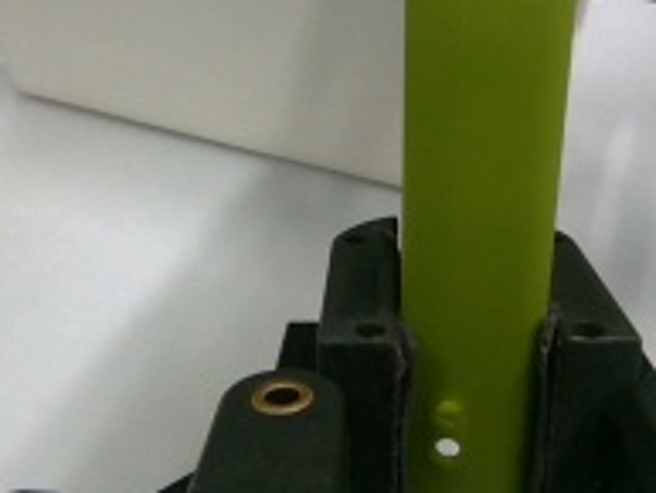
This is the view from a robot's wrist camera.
Estimate the camera's range to pixel (x=270, y=56). In centimeters, please. 29.6 centimeters
Estimate the camera's range to pixel (x=45, y=134). In centimeters, please. 35.9 centimeters
Estimate the camera's range to pixel (x=15, y=280). In centimeters, please. 28.9 centimeters
